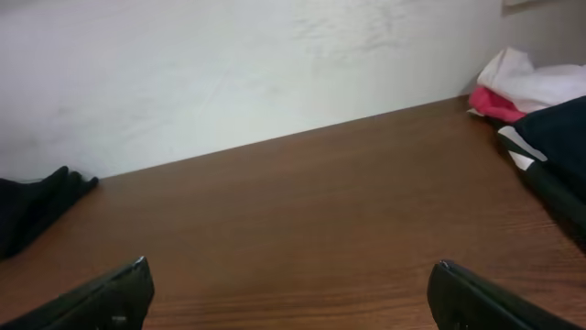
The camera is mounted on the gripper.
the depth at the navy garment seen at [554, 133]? Around 0.334 m.
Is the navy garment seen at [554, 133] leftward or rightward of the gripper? Right.
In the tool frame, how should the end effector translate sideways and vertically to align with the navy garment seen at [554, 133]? 0.298 m right / 0.036 m down.
